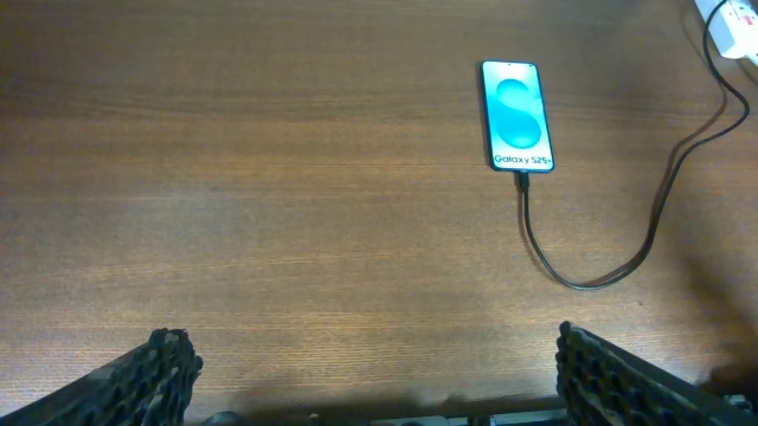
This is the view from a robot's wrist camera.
(1) Side offset from my fingertips to the phone?
Solution: 167 millimeters to the right
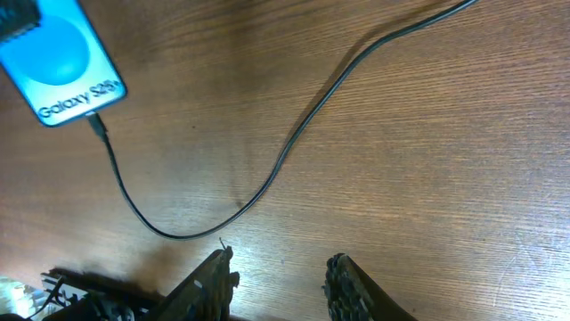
(2) Side offset from my fingertips to the phone?
Solution: 191 millimeters to the left
